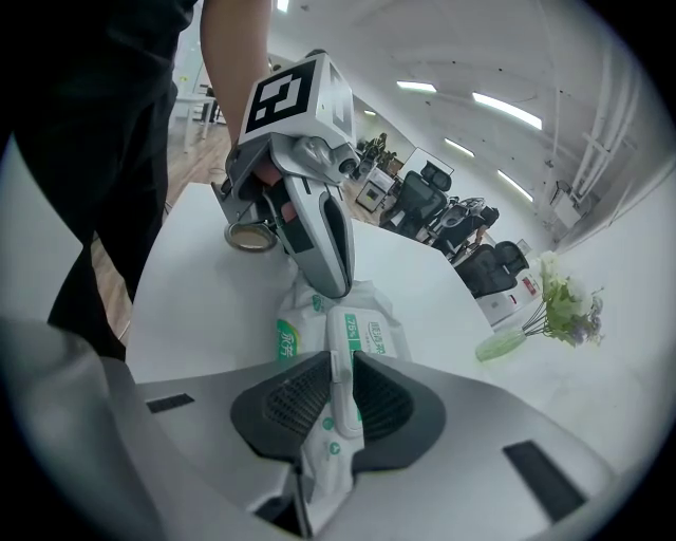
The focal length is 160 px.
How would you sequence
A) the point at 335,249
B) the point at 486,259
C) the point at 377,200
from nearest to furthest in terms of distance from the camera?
1. the point at 335,249
2. the point at 486,259
3. the point at 377,200

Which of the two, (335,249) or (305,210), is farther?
(335,249)

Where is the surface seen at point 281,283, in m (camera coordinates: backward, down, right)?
(-0.181, 0.013, -0.069)

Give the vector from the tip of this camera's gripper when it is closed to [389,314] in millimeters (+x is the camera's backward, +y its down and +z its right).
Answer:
(-54, -9, 58)

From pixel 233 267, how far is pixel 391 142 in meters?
5.839

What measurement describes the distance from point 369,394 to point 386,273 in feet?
0.852

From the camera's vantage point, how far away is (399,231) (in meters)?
1.665

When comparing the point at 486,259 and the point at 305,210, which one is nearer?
the point at 305,210

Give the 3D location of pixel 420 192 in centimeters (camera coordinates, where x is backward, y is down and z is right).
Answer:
(-136.4, -77.0, 77.7)

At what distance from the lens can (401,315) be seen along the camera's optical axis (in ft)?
0.844

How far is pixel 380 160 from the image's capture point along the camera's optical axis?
12.610ft

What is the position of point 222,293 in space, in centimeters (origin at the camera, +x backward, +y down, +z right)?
(-13.8, 2.0, -11.7)

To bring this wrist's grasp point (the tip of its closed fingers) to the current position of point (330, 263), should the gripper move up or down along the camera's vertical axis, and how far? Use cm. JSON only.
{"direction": "up", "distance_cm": 6.0}

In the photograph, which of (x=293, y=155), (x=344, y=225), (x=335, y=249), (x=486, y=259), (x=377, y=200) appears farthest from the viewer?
(x=377, y=200)

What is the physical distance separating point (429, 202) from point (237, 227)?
1616 millimetres

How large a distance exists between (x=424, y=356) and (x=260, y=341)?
0.773 feet

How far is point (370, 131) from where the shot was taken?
4052mm

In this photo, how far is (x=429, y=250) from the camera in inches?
24.39

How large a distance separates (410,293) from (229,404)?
0.335m

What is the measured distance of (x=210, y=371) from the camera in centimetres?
9.4

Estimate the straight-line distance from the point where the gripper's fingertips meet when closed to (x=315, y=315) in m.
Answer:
0.028

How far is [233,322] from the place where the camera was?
0.421ft

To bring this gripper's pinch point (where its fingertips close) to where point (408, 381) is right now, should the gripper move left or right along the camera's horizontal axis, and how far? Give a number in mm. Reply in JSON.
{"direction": "right", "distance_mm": 38}

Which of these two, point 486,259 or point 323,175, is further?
point 486,259

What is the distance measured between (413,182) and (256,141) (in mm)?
1715

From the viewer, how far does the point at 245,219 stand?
14.4cm

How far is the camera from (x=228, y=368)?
0.341 ft
